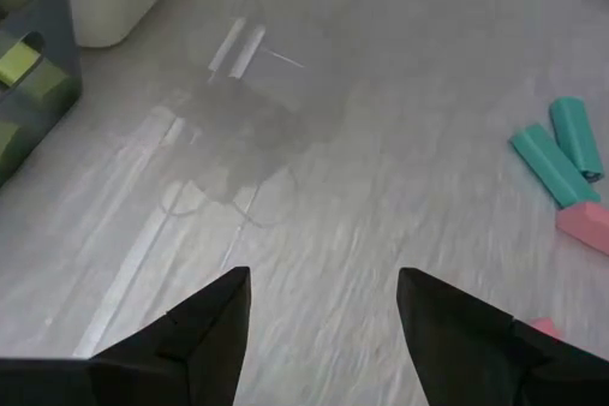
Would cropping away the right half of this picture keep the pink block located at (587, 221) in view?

No

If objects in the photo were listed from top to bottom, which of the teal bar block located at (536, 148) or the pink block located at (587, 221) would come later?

The pink block

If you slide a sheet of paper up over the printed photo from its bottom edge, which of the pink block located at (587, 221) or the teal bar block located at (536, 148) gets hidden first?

The pink block

